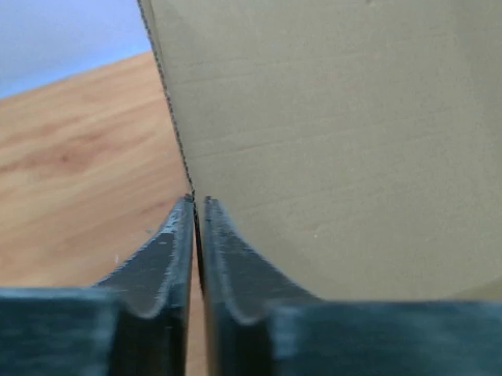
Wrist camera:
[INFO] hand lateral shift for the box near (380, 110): right: 92 millimetres
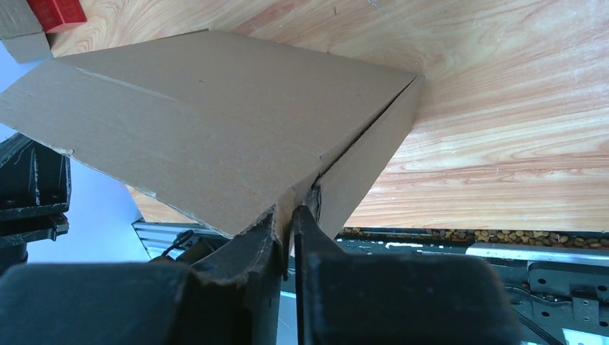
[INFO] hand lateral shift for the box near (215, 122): left: 42 millimetres
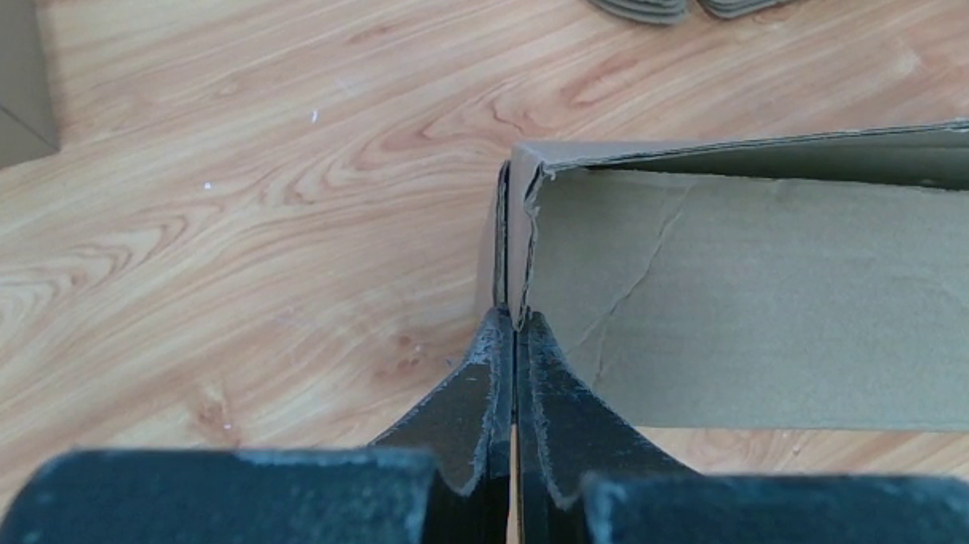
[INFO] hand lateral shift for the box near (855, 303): right: 76 millimetres
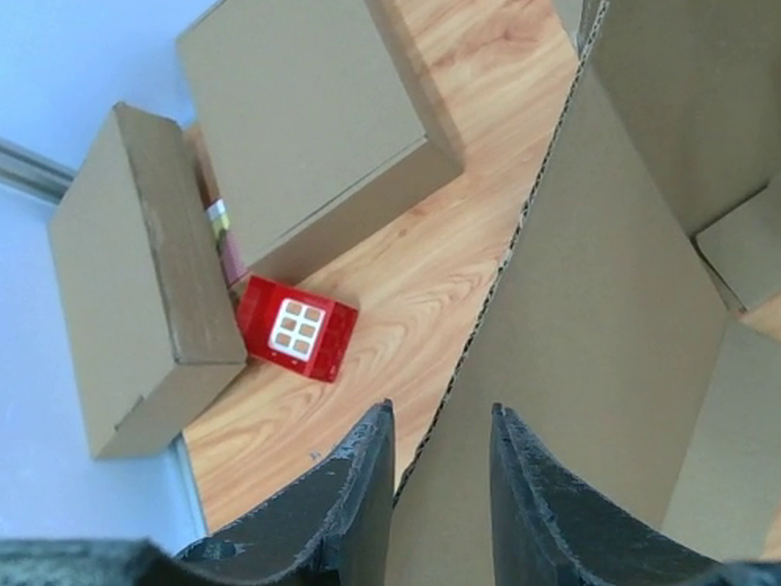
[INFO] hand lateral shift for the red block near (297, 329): left: 122 millimetres
